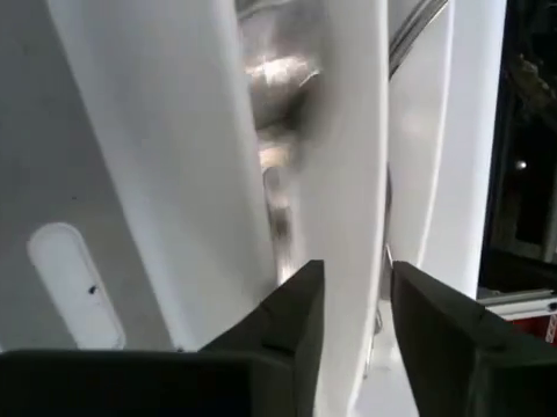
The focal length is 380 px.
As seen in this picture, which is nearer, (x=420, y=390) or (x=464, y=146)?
(x=420, y=390)

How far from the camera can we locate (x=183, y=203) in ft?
0.295

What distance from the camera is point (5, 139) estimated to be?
8.0 cm

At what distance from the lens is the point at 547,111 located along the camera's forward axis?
1.034 feet

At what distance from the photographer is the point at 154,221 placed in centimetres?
9.8

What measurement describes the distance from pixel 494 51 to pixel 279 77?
0.147 metres

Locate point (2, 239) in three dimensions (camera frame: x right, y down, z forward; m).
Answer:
(-0.057, 0.006, 0.083)

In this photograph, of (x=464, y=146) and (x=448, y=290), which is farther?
(x=464, y=146)

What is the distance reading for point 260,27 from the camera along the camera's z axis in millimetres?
102

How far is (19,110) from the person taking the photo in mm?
81

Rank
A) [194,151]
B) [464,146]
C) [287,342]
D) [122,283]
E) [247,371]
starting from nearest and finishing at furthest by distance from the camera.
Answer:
[247,371]
[287,342]
[194,151]
[122,283]
[464,146]

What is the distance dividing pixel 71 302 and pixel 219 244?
0.040 m

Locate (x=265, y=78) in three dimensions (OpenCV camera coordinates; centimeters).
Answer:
(-0.3, -3.5, 10.3)

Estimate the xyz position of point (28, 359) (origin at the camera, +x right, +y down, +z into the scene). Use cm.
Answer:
(-2.3, 1.4, 3.7)

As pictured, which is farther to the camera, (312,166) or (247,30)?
(312,166)

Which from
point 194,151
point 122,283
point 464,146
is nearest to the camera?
point 194,151

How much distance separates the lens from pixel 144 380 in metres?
0.036

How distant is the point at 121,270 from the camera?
104mm

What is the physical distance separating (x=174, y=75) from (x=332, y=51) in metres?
0.060

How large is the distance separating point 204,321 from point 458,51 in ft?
0.605

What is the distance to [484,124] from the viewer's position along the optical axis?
8.06 inches

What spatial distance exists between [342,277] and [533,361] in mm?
116

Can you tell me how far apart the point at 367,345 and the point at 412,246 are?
0.197 feet
